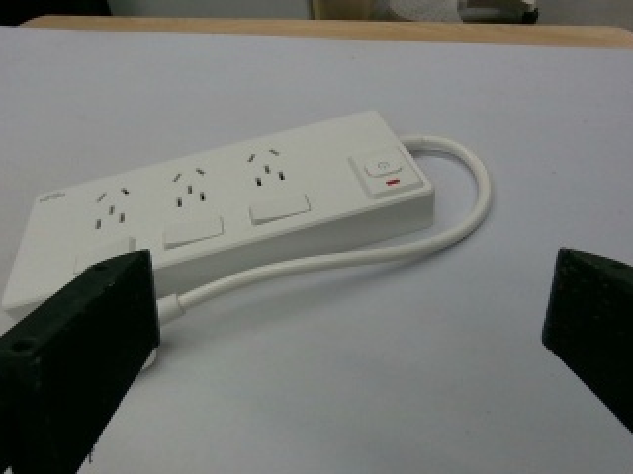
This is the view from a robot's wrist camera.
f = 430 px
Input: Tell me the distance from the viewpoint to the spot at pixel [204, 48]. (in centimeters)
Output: 43.4 centimetres.
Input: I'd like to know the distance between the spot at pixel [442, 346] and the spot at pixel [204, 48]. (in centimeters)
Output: 38.5 centimetres.
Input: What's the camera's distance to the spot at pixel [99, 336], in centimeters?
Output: 7.2 centimetres.
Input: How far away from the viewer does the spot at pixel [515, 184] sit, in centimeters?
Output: 24.3 centimetres.
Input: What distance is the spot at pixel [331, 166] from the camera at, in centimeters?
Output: 23.4 centimetres.
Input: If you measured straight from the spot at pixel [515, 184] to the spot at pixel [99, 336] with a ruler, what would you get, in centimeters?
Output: 23.1 centimetres.
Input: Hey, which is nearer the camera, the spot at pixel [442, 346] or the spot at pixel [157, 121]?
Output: The spot at pixel [442, 346].
